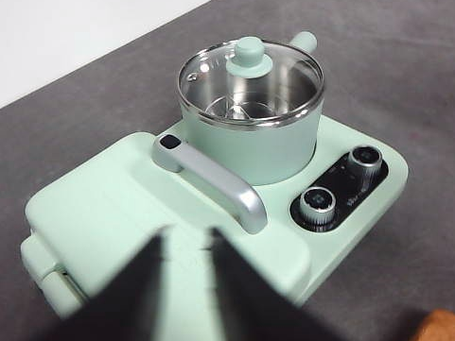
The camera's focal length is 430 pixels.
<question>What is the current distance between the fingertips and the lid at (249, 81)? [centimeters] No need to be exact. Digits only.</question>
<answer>35</answer>
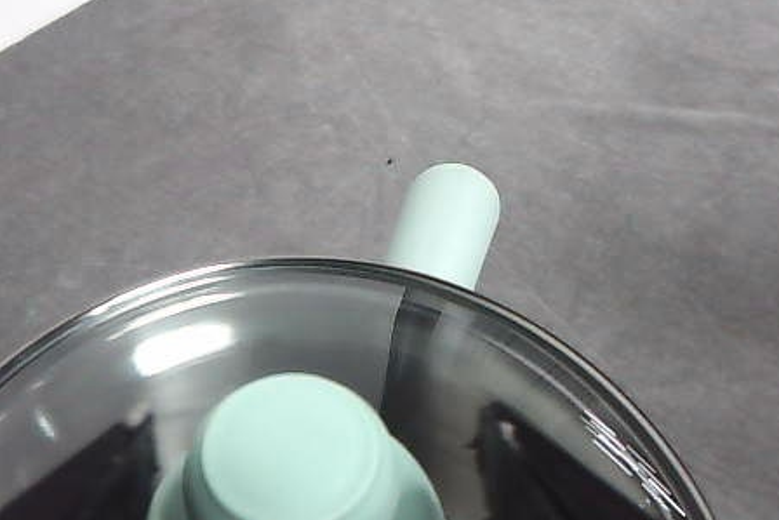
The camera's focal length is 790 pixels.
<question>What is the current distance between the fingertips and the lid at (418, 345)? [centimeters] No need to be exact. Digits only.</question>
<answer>8</answer>
